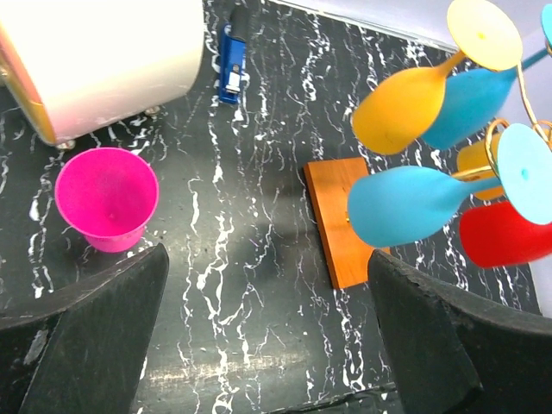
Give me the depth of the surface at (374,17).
The surface at (374,17) appears at a camera distance of 73.0 cm.
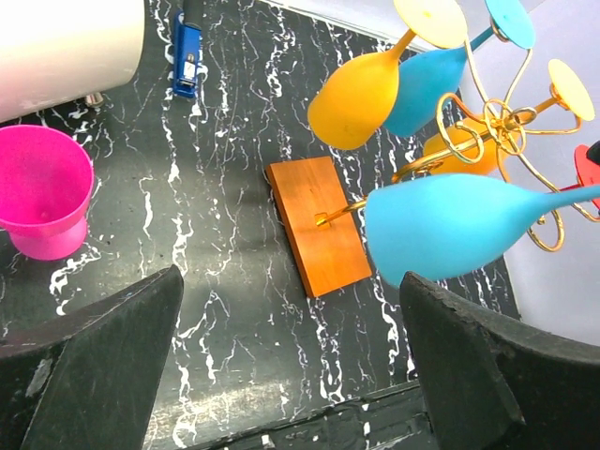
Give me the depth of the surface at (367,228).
The surface at (367,228) appears at a camera distance of 27.6 cm.
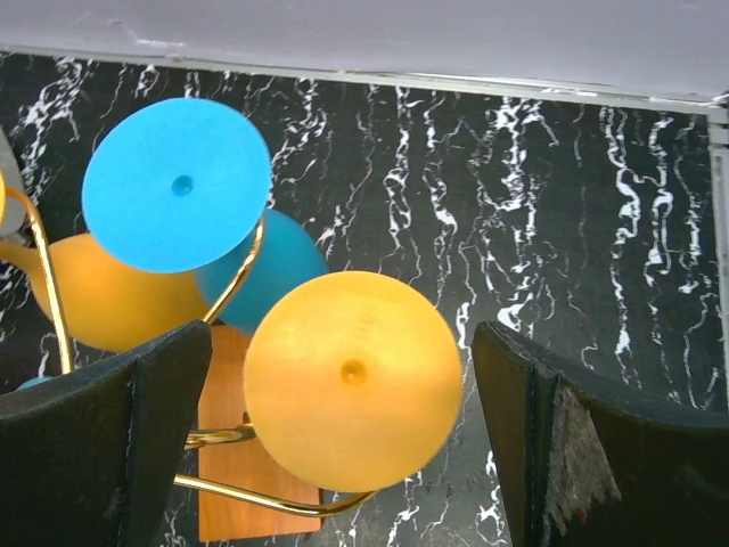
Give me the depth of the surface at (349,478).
The surface at (349,478) appears at a camera distance of 14.2 cm.
